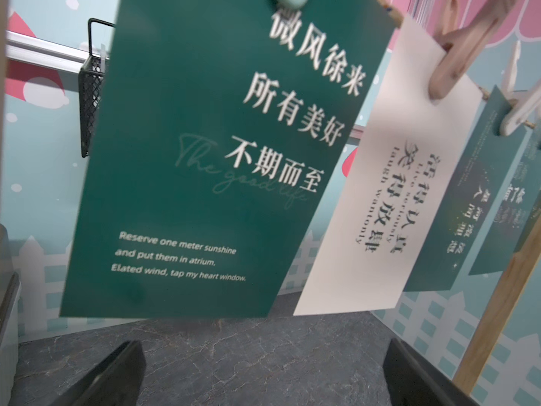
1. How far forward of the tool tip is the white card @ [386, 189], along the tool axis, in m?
roughly 0.089 meters
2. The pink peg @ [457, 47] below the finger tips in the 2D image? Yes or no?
no
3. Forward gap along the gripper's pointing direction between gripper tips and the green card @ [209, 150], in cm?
roughly 3.8 centimeters
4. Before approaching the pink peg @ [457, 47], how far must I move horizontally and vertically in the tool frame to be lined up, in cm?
10.0 centimeters to the right, 10.0 centimeters up
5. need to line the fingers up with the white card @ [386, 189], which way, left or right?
right
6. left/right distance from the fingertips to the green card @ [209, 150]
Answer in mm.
21 millimeters to the left
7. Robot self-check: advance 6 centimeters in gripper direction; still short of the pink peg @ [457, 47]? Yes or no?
yes
